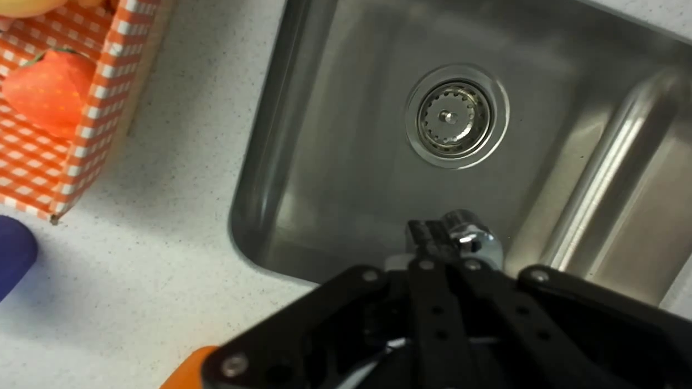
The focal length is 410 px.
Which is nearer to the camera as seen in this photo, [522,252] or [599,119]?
[599,119]

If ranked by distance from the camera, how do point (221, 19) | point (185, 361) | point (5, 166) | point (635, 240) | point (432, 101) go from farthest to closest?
point (635, 240) > point (185, 361) > point (432, 101) > point (221, 19) > point (5, 166)

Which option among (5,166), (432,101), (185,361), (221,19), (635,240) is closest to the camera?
(5,166)

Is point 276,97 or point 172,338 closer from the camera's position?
point 276,97

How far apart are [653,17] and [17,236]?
476 mm

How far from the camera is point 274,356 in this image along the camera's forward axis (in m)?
0.089

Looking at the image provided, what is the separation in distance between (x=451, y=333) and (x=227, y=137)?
0.246 m

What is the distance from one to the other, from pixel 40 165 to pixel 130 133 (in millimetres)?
73

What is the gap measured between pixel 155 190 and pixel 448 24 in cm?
24.4

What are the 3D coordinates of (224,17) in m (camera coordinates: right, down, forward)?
(-0.081, -0.118, 0.273)

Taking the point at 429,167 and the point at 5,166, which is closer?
the point at 5,166

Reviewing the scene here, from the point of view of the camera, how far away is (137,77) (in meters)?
0.240

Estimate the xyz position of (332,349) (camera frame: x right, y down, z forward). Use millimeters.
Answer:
(-4, 41, 107)

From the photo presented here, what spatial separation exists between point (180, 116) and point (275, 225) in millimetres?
106

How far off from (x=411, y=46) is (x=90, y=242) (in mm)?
285

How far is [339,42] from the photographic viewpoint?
0.933 feet

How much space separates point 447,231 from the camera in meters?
0.157

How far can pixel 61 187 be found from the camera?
0.203 m

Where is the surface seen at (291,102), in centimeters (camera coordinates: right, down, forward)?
(-4.0, -6.8, 29.7)

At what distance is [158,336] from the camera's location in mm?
345

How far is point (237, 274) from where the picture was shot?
33.0cm

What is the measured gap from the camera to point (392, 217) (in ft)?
1.052

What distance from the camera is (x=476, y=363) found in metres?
0.079
